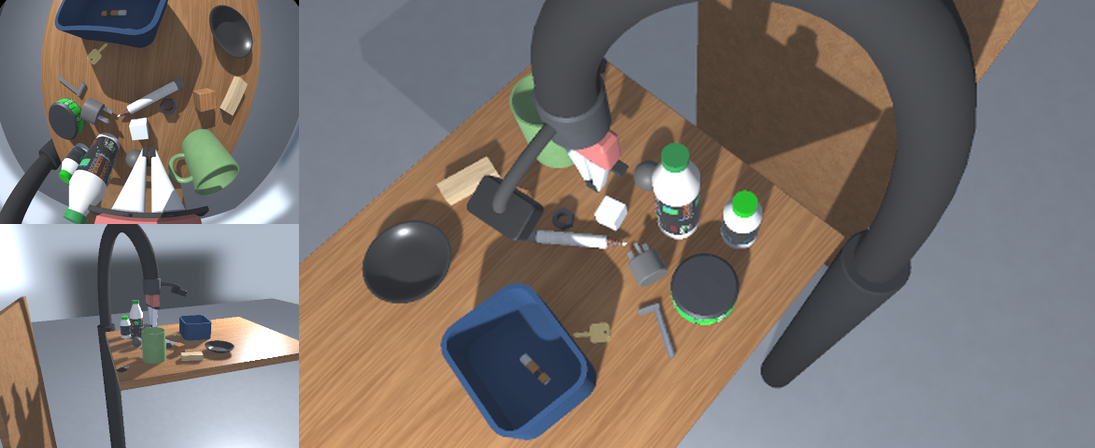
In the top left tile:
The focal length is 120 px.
- What is the distance between the camera and the surface at x=78, y=37?
- 6.3 inches
- What is the distance between the camera and the block at pixel x=139, y=129?
- 7.6 inches
- What is the distance between the camera and the surface at x=61, y=134?
- 7.6 inches
- What is the distance between the camera and the marker at pixel x=153, y=97?
- 7.3 inches
- What is the distance between the camera and the nut at pixel x=170, y=110?
- 8.0 inches
- What is the distance between the camera and the mug at pixel x=205, y=162?
- 5.9 inches
- Tell me: the cube at pixel x=204, y=99 or the ball at pixel x=132, y=157, which is nearer the camera?
- the cube
- Which lies at the greater depth: the plug at pixel x=94, y=111 or the bottle at pixel x=91, y=177?
- the plug
